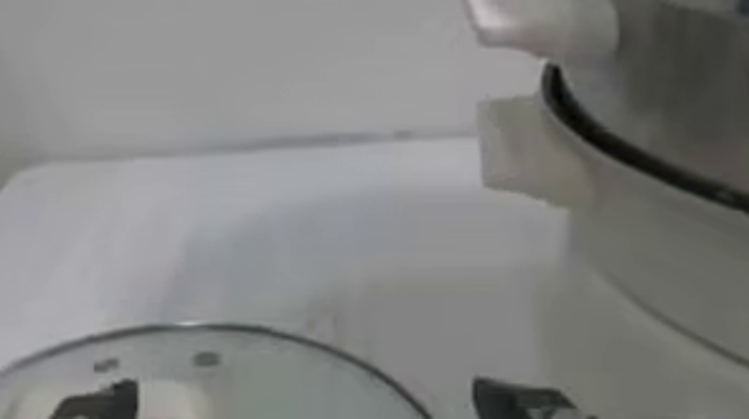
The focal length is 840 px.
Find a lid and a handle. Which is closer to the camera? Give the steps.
Lid: pixel (260, 399), depth ≈ 40.9 cm
Handle: pixel (536, 13), depth ≈ 28.2 cm
Compare the depths: 28.2 < 40.9
Answer: handle
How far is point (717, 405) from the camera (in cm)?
27.6
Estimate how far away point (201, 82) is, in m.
0.690
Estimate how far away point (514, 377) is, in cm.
41.3
